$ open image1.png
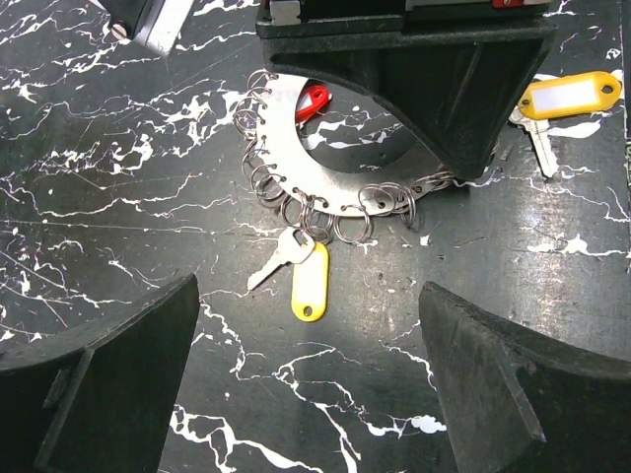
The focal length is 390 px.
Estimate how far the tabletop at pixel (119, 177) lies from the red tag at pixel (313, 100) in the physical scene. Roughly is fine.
Approximately 7 inches.

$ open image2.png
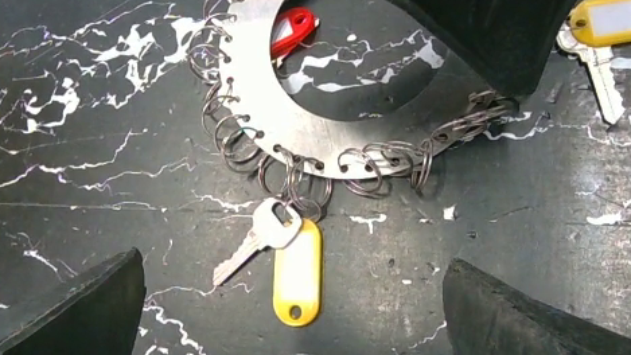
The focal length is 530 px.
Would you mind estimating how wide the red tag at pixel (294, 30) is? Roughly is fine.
Approximately 1 inch.

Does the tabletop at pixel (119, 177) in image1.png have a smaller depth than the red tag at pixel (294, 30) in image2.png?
No.

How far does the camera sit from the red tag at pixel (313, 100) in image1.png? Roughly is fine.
Approximately 10 inches.

